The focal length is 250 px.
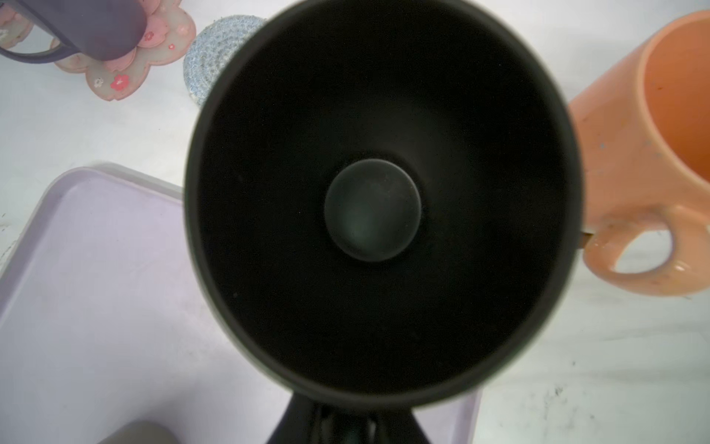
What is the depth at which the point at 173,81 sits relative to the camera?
0.25 meters

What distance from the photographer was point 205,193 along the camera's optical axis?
60 mm

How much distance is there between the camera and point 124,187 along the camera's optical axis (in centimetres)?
22.4

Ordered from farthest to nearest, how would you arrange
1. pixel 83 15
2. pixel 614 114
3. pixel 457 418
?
1. pixel 83 15
2. pixel 457 418
3. pixel 614 114

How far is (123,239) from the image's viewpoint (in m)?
0.21

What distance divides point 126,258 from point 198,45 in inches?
7.94

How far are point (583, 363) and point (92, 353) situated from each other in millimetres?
376

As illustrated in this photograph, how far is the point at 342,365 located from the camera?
6.3cm

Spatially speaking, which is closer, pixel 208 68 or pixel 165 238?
pixel 165 238

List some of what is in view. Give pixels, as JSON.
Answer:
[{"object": "black mug", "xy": [381, 207]}]

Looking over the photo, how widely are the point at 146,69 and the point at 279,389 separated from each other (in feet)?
1.01

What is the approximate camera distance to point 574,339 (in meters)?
0.18

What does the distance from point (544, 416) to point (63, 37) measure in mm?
489

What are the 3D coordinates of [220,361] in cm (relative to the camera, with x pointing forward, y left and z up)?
(19.3, 9.8, -10.8)

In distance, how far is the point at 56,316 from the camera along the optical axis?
0.21 m

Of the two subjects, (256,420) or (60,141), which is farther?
(60,141)

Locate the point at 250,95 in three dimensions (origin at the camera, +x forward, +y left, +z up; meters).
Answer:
(0.068, 0.026, 0.030)

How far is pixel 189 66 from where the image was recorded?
246 mm
